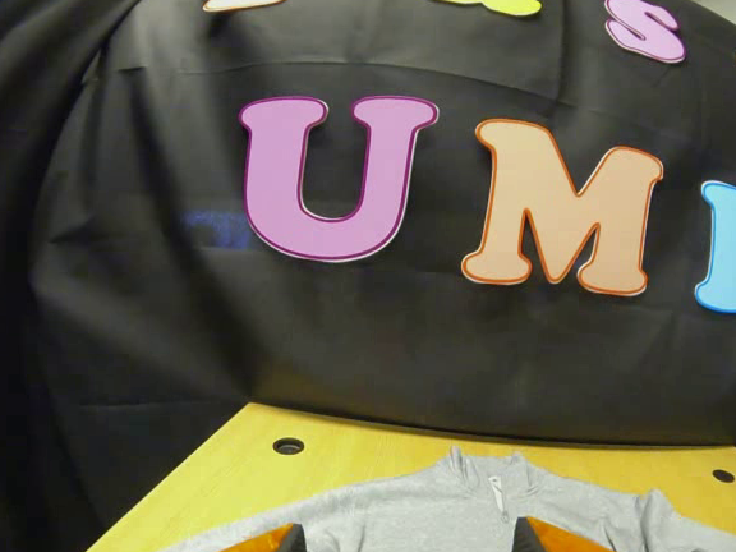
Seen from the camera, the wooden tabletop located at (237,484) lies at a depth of 477 millimeters.
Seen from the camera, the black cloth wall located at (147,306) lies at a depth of 679 millimeters.
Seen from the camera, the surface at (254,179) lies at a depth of 654 millimeters.
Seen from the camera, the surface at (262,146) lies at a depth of 641 millimeters.
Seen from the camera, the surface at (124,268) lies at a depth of 659 millimeters.
